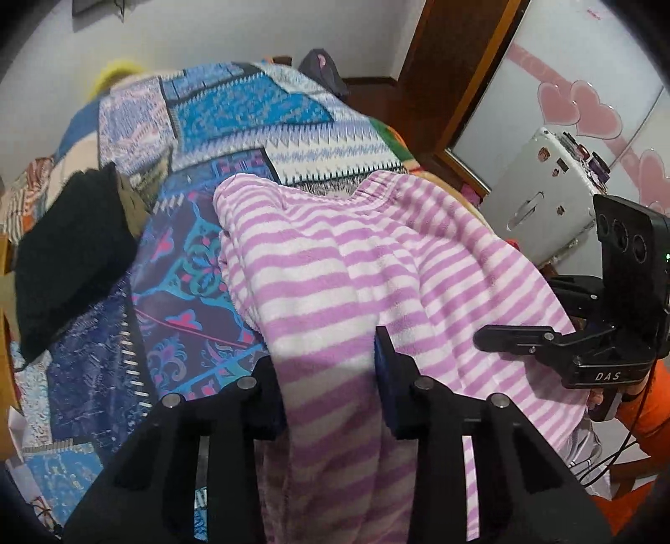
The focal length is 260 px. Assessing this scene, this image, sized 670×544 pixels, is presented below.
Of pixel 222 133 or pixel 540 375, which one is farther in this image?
pixel 222 133

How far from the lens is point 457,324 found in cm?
15.3

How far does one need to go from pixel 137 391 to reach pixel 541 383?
305 mm

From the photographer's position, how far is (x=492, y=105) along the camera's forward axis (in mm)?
884

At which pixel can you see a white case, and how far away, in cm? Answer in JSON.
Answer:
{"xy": [539, 197], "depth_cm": 66.4}

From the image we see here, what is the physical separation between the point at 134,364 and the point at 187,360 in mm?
60

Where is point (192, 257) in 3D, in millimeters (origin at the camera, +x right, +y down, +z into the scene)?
(-144, -14, 230)

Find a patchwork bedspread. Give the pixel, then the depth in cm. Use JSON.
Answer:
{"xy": [234, 109], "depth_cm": 36.3}

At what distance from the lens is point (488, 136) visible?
100.5cm

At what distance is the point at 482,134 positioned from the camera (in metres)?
1.026

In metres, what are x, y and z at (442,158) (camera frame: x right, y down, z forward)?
(0.598, -0.633, 1.270)

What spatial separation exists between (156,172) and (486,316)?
42.7cm

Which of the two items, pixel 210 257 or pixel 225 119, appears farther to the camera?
pixel 225 119

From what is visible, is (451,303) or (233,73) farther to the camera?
(233,73)

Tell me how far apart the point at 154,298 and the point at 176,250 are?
0.182 feet

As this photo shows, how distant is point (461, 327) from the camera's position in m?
0.152

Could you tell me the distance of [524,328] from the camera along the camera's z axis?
12.8 centimetres

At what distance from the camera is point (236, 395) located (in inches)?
2.78

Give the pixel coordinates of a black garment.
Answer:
[72, 259]

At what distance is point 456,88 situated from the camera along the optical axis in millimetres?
1336
